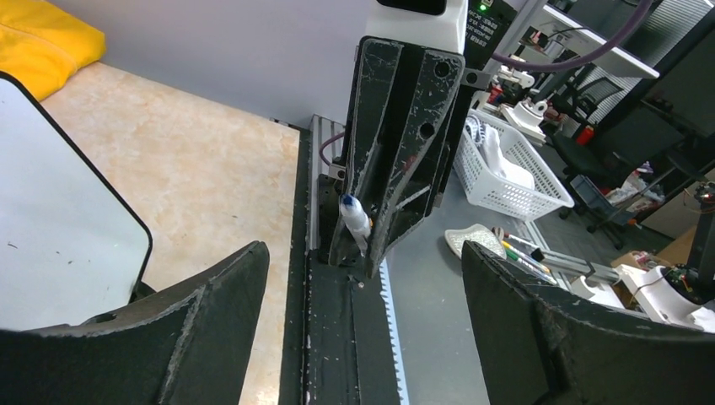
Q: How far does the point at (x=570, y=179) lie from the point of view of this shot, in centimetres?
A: 335.8 centimetres
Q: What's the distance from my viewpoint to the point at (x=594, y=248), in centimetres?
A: 297.9 centimetres
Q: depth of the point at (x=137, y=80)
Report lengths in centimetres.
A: 64.5 centimetres
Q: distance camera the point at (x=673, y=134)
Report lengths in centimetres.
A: 286.0 centimetres
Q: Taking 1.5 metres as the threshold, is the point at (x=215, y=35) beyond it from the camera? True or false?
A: false
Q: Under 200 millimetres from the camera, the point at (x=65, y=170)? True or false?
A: false
